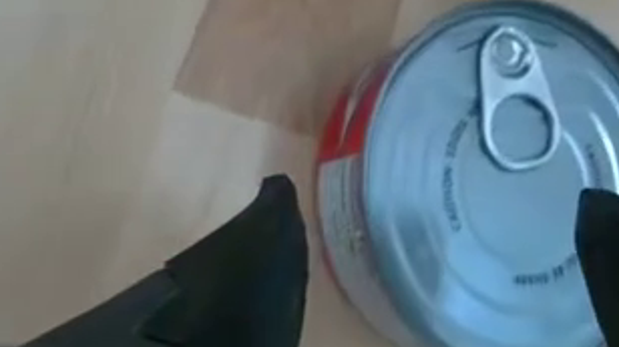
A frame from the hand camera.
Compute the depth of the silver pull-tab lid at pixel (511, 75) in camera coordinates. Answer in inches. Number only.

5.7

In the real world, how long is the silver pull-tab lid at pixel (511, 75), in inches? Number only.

1.2

